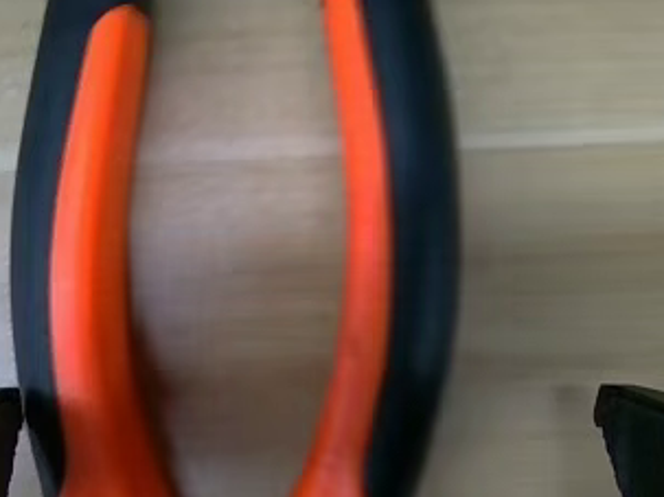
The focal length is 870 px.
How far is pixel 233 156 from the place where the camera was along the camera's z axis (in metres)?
0.12

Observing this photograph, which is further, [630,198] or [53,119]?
[630,198]

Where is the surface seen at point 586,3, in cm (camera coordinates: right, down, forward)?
(3.7, -3.5, 13.6)

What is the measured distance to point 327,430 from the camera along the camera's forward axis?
10.0cm

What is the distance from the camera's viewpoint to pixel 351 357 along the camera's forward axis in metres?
0.10

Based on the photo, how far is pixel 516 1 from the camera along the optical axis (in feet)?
0.44

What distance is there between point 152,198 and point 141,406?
0.03 meters

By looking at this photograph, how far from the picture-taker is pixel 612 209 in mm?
130

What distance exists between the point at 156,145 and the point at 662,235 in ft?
0.24

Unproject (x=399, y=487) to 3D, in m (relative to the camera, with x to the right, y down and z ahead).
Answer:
(0.008, 0.027, 0.098)

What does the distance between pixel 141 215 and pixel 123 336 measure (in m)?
0.02

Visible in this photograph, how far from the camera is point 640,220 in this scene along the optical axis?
13.0cm

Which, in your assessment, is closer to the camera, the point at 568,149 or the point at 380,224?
the point at 380,224

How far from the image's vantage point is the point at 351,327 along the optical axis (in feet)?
0.33

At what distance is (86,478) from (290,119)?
0.189ft

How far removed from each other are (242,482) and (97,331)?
29 mm

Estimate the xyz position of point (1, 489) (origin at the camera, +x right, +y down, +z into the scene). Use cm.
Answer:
(-3.3, 2.4, 8.3)

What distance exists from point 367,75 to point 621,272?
4.9 cm

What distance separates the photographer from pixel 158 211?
0.390 ft

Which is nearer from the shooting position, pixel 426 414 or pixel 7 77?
pixel 426 414

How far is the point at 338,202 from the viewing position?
122 millimetres
